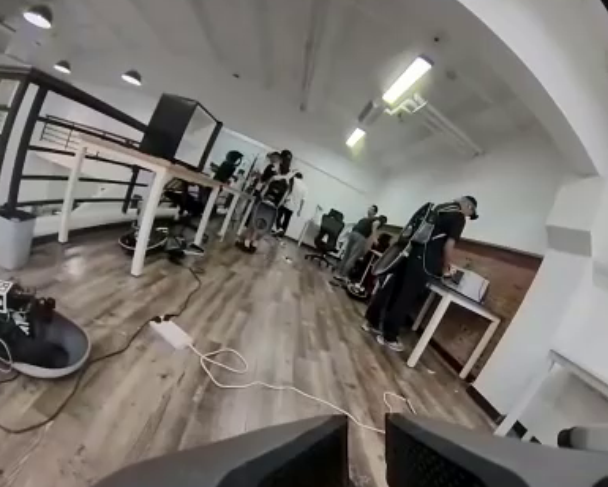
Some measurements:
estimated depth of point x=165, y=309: 1371 millimetres
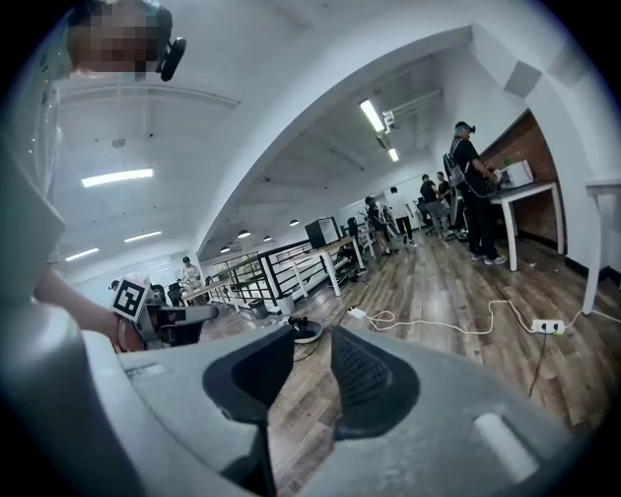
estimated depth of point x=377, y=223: 3568 millimetres
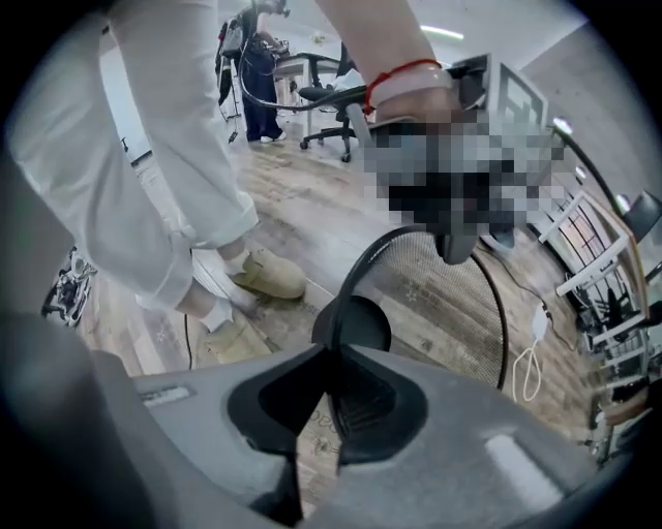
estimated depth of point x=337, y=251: 537 millimetres
